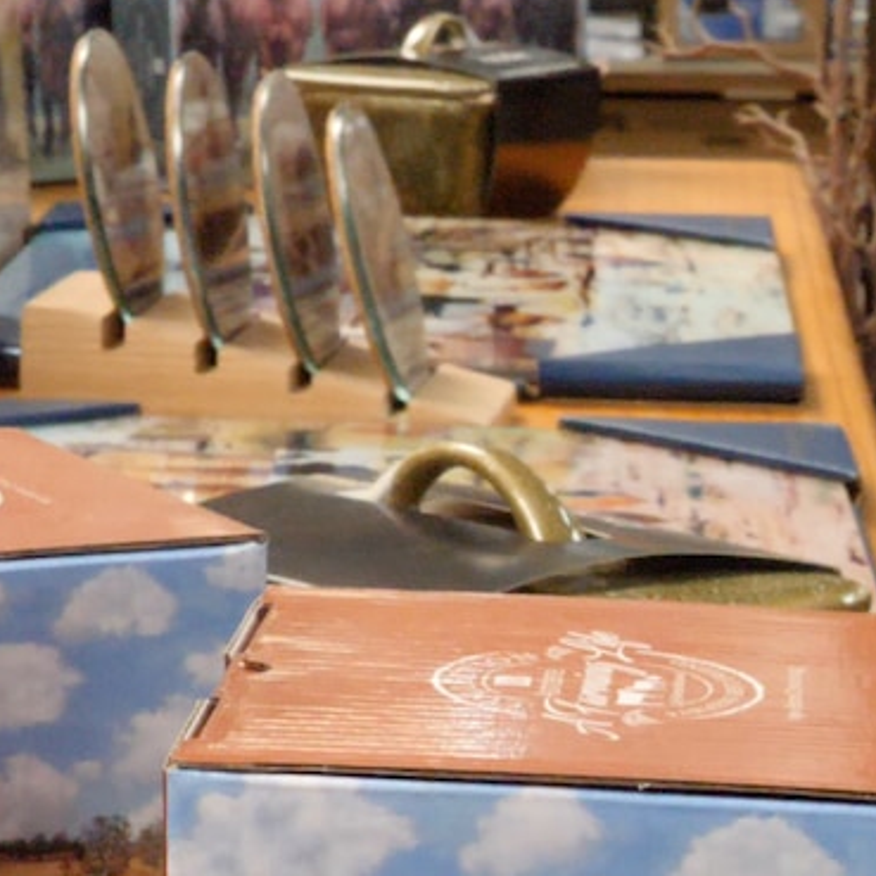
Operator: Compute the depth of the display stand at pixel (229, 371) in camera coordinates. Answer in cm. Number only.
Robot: 119.5
